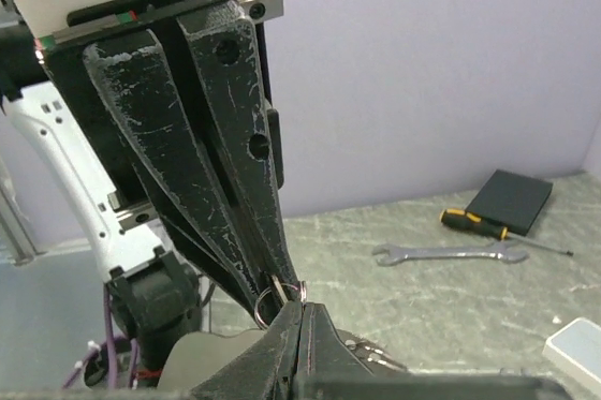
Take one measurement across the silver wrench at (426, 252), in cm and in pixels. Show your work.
Physical size: about 22.7 cm
Edge pixels: (372, 254), (525, 251)
Apparent size = sqrt((525 - 372)^2 + (254 - 251)^2) = 153 px
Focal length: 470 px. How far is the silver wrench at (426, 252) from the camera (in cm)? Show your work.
Distance from the camera = focal length * physical size / apparent size = 470 * 22.7 / 153 = 69.7 cm
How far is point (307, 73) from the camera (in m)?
0.686
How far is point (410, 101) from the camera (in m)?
0.747
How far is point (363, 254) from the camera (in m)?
0.713
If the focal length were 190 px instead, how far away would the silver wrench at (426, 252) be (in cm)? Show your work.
Distance from the camera = focal length * physical size / apparent size = 190 * 22.7 / 153 = 28.2 cm
